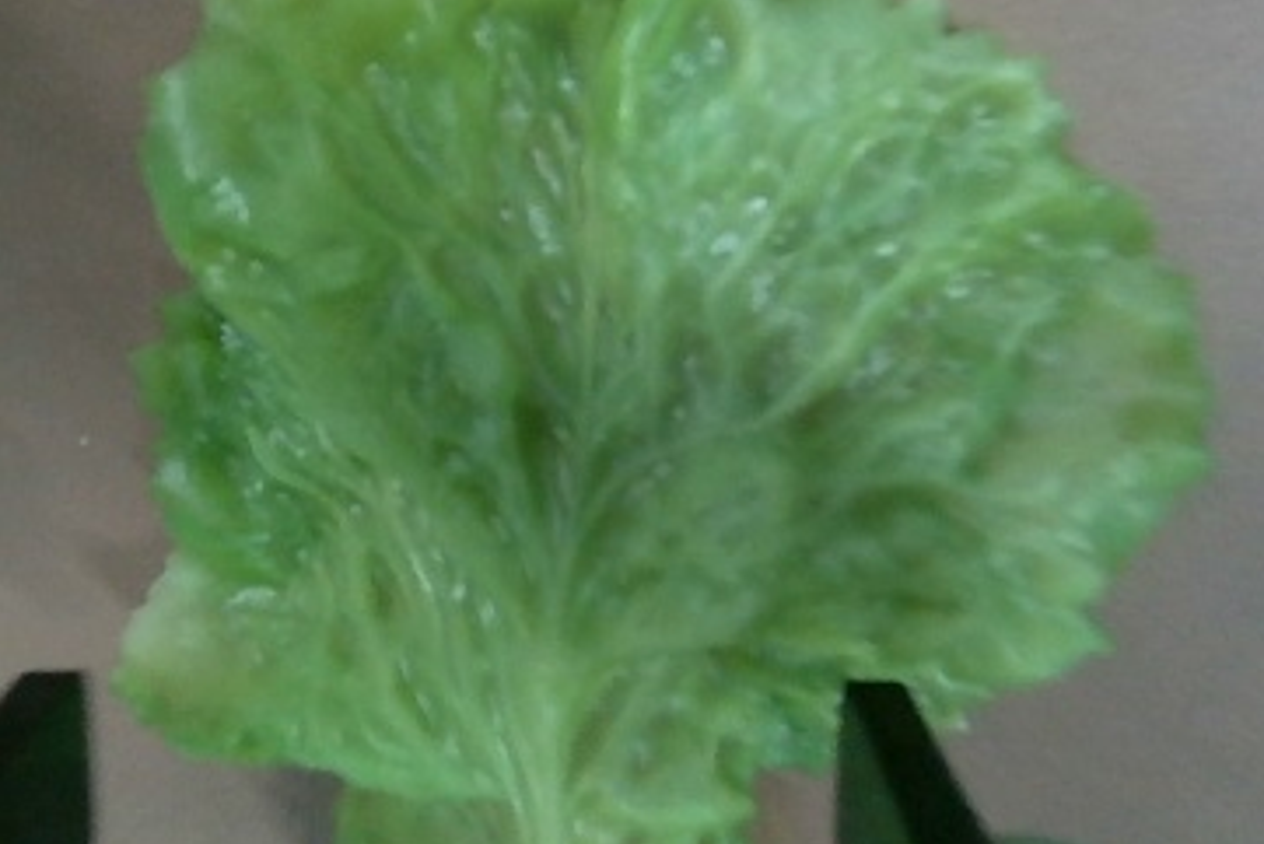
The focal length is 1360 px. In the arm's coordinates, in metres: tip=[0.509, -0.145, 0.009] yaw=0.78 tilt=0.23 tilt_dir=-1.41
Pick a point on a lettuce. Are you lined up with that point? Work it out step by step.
Lettuce: at (670, 351)
Going straight down, the gripper lands at: (476, 719)
Gap right in the picture ~ 0.024 m
Gap up in the picture ~ 0.052 m
Picture right, in the arm's axes = (cos(yaw), sin(yaw)) = (cos(0.78), sin(0.78)) = (0.711, 0.703)
Picture up, in the arm's axes = (-sin(yaw), cos(yaw)) = (-0.703, 0.711)
Move = gap right * picture right + gap up * picture up = 0.024 * (0.711, 0.703) + 0.052 * (-0.703, 0.711) = (-0.019, 0.054) m
New position = tip + move = (0.509, -0.145) + (-0.019, 0.054) = (0.490, -0.091) m
Length of the move = sqrt((-0.019)**2 + 0.054**2) = 0.057 m
Lined up (within 0.02 m)? 0.057 >= 0.02, so no
